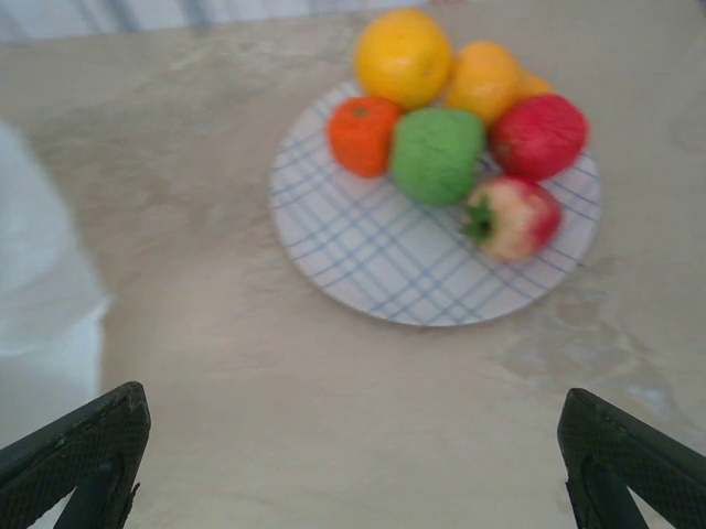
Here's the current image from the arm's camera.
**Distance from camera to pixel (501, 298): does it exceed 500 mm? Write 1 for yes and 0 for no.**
0

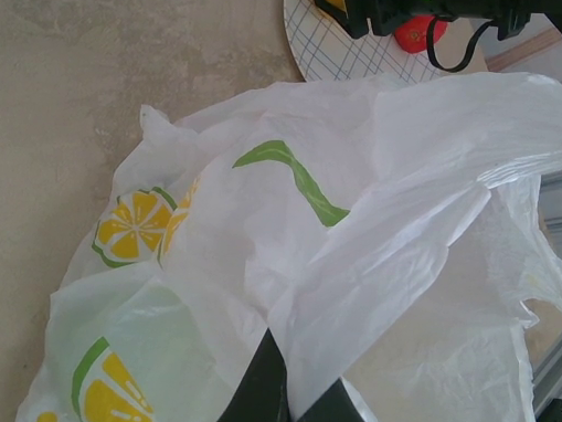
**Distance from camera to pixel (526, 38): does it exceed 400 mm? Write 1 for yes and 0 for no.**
1

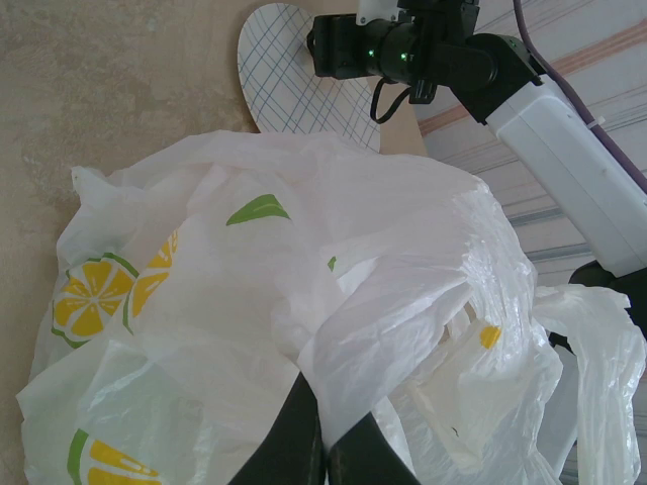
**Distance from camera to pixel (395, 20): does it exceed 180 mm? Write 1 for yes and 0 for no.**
1

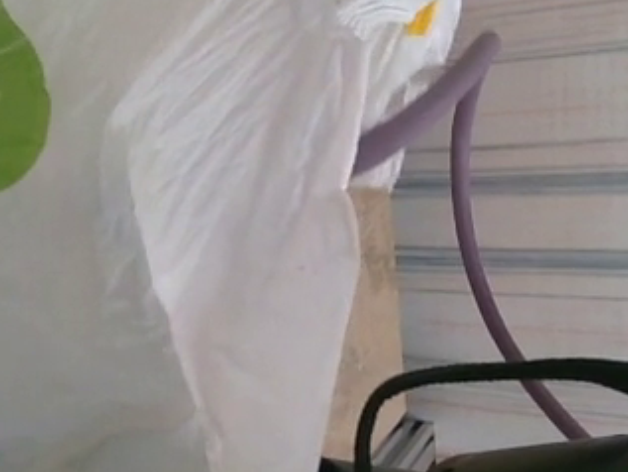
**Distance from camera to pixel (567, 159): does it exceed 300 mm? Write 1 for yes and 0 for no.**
1

